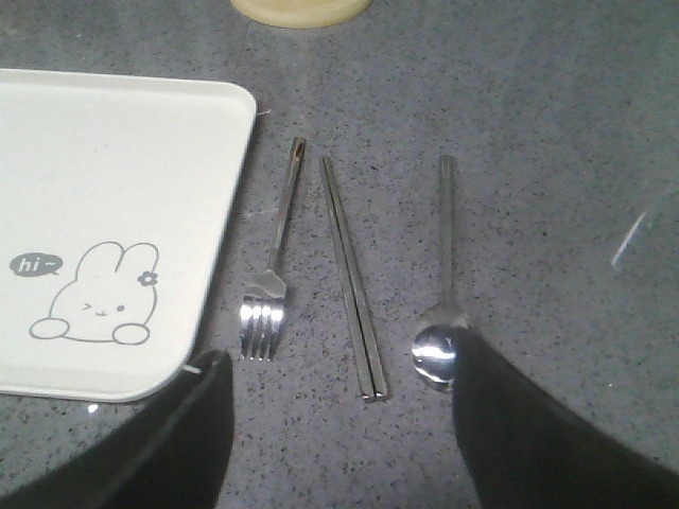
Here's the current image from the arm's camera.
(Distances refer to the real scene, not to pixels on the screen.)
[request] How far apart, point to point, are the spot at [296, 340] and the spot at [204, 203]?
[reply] 12.3 cm
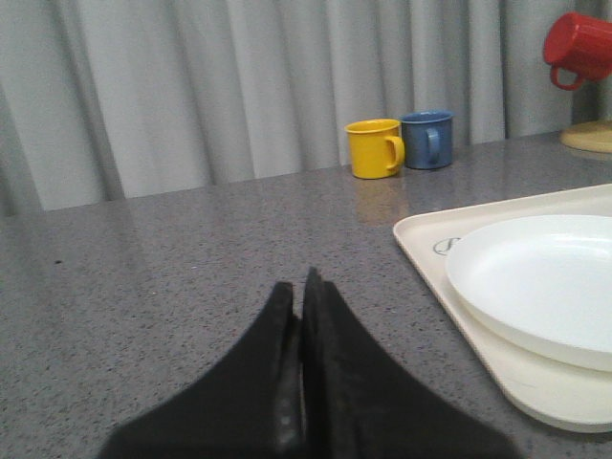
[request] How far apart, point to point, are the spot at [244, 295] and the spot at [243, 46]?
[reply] 39.4 cm
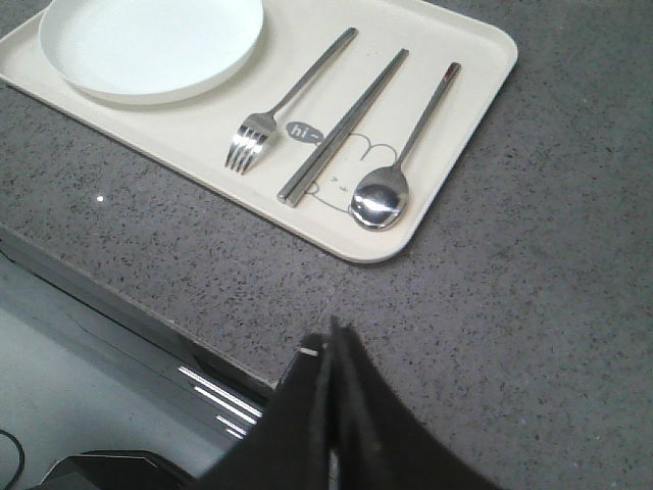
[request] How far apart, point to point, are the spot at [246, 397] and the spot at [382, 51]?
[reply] 30.1 cm
